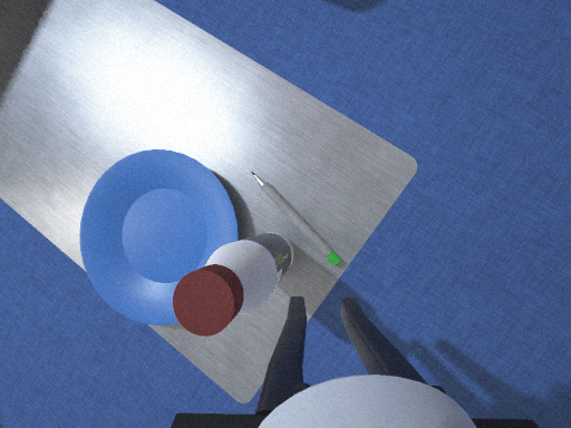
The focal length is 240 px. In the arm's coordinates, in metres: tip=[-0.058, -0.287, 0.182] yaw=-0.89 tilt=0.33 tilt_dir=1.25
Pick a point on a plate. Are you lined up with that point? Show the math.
Plate: at (152, 231)
Spot straight below the gripper: (323, 264)
Gap right in the picture: about -0.191 m
Gap up in the picture: about 0.025 m
Picture right, in the arm's axes = (cos(yaw), sin(yaw)) = (cos(-0.89), sin(-0.89)) = (0.629, -0.777)
Picture up, in the arm's axes = (-sin(yaw), cos(yaw)) = (0.777, 0.629)
Move = gap right * picture right + gap up * picture up = -0.191 * (0.629, -0.777) + 0.025 * (0.777, 0.629) = (-0.101, 0.164) m
New position = tip + move = (-0.058, -0.287) + (-0.101, 0.164) = (-0.159, -0.123) m
Length of the move = sqrt((-0.101)^2 + 0.164^2) = 0.193 m
Lined up (within 0.02 m)? 0.193 >= 0.02, so no
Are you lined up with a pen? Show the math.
Pen: at (298, 221)
Spot straight below the gripper: (323, 264)
Gap right in the picture: about -0.026 m
Gap up in the picture: about 0.042 m
Picture right, in the arm's axes = (cos(yaw), sin(yaw)) = (cos(-0.89), sin(-0.89)) = (0.629, -0.777)
Picture up, in the arm's axes = (-sin(yaw), cos(yaw)) = (0.777, 0.629)
Move = gap right * picture right + gap up * picture up = -0.026 * (0.629, -0.777) + 0.042 * (0.777, 0.629) = (0.016, 0.047) m
New position = tip + move = (-0.058, -0.287) + (0.016, 0.047) = (-0.042, -0.240) m
Length of the move = sqrt(0.016^2 + 0.047^2) = 0.050 m
Lined up (within 0.02 m)? 0.050 >= 0.02, so no
